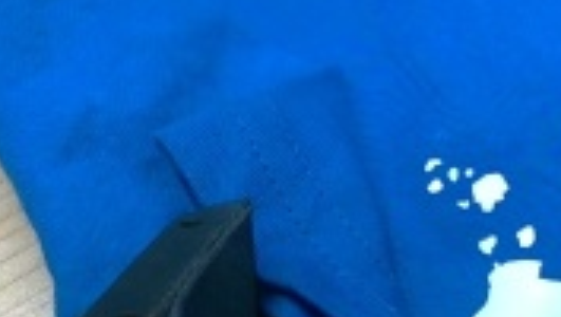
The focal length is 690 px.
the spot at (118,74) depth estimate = 0.124 meters.
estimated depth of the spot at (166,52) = 0.129 meters.
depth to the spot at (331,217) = 0.104 meters.
